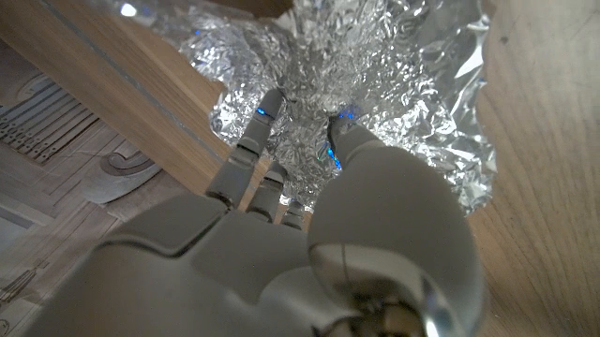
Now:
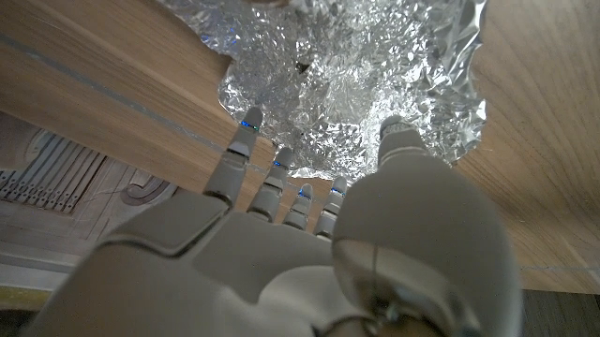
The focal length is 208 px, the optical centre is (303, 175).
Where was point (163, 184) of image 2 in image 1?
[148, 162]
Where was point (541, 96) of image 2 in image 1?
[534, 199]
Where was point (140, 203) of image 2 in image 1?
[118, 174]
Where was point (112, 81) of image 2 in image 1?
[111, 49]
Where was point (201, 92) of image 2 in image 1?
[192, 85]
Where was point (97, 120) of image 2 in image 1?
[94, 81]
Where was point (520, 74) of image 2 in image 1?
[516, 169]
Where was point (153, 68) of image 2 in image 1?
[150, 48]
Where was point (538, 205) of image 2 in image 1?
[516, 307]
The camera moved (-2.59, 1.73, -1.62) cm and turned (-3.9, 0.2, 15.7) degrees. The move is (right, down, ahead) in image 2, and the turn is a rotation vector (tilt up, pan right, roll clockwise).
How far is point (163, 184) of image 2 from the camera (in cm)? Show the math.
Match in image 1: (148, 162)
Lens distortion: small
With the camera's turn undone = (148, 162) rotated by (3.9, -0.2, -15.7) degrees = (147, 191)
Parallax in x = 147 - 163 = -16 px
Pixels from centre = 147 - 303 = -156 px
Depth = (focal length * move right - pixels from centre * move ahead) / parallax = (208 * (-2.59) - (-156) * (-1.62)) / (-16) = (-538.72 - 252.72) / (-16) = -791.44 / (-16) = 49.5 cm
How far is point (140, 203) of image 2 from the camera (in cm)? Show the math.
Match in image 1: (118, 174)
Lens distortion: small
With the camera's turn undone = (118, 174) rotated by (3.9, -0.2, -15.7) degrees = (122, 210)
Parallax in x = 122 - 140 = -18 px
Pixels from centre = 122 - 303 = -181 px
Depth = (focal length * move right - pixels from centre * move ahead) / parallax = (208 * (-2.59) - (-181) * (-1.62)) / (-18) = (-538.72 - 293.22) / (-18) = -831.94 / (-18) = 46.2 cm
